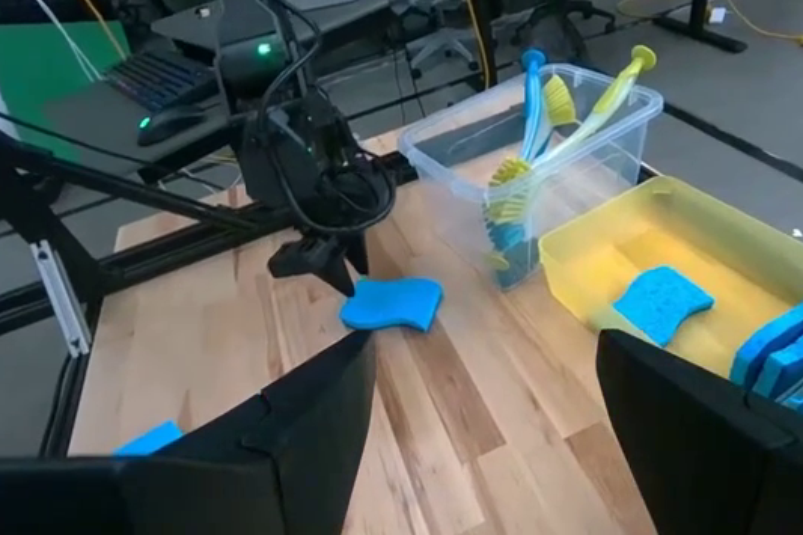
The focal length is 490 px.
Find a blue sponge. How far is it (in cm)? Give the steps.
Location: (665, 299)
Edges: (635, 278), (683, 320)
Apparent size = √((683 − 635)² + (320 − 278)²) = 64 px
Physical size ≈ 6.3 cm
Distance = focal length × physical size ÷ apparent size = 490 × 6.3 ÷ 64 = 48.2 cm
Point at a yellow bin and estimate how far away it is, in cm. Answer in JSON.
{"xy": [665, 225], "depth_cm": 57.4}
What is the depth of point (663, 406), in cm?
7.9
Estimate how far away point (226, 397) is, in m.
0.514
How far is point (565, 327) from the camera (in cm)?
50.2
